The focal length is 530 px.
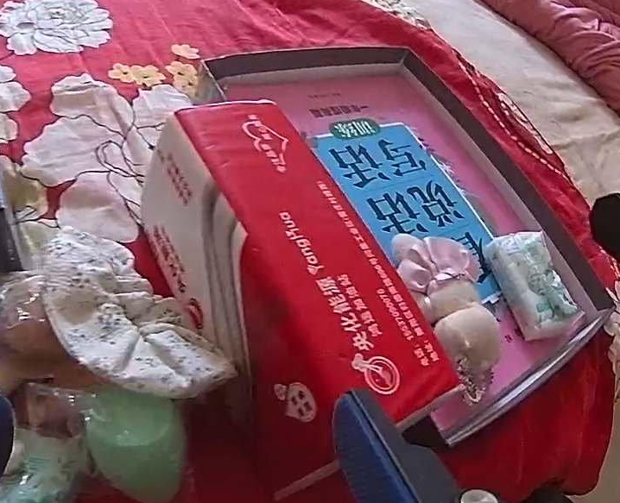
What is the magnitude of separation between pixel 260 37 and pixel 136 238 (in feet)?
0.840

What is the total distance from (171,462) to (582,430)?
0.302 metres

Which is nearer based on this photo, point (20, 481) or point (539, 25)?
point (20, 481)

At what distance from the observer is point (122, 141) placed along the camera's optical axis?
1.069 feet

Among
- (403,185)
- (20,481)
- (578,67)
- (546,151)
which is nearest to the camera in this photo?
(20,481)

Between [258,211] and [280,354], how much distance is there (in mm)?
61

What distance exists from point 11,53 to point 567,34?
747 mm

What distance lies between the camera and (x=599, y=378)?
0.376m

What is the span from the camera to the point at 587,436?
352 mm

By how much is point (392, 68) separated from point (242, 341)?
0.355m

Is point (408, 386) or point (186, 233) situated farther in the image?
point (186, 233)

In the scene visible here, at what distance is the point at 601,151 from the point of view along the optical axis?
0.594m

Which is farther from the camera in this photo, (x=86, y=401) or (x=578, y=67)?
(x=578, y=67)

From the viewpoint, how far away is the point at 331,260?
0.739 feet

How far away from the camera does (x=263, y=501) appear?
0.777 ft

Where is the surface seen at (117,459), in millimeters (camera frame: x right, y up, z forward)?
(-73, -84, 189)

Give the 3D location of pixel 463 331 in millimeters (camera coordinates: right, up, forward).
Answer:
(85, -43, 280)

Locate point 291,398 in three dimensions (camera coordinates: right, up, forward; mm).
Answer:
(-6, -57, 202)

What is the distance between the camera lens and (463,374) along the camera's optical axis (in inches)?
11.24

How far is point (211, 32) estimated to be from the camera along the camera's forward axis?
1.450 ft

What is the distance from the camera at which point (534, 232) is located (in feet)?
1.270

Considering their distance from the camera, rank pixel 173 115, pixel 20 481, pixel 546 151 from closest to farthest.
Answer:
pixel 20 481 → pixel 173 115 → pixel 546 151

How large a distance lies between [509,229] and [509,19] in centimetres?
50.2
